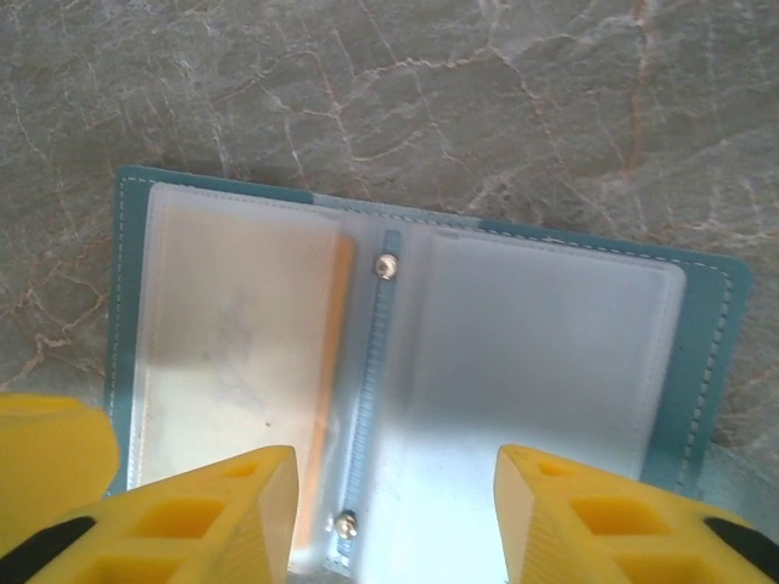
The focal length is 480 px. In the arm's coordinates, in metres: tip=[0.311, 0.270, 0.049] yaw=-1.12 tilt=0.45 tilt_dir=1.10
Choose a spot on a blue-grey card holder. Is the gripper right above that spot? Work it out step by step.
Blue-grey card holder: pixel (491, 333)
Going straight down, the gripper lands at: (422, 423)
Offset right in the image ≈ 0.016 m
Offset up in the image ≈ 0.023 m
Image right, in the arm's axes = (cos(yaw), sin(yaw)) = (cos(-1.12), sin(-1.12)) = (0.436, -0.900)
Image up, in the arm's axes = (-sin(yaw), cos(yaw)) = (0.900, 0.436)
Move = offset right × image right + offset up × image up = 0.016 × (0.436, -0.900) + 0.023 × (0.900, 0.436) = (0.028, -0.004) m
Goal = tip + move = (0.311, 0.270) + (0.028, -0.004) = (0.339, 0.266) m
Length of the move = √(0.028² + (-0.004)²) = 0.028 m
Lined up (within 0.02 m)? 0.028 ≥ 0.02, so no
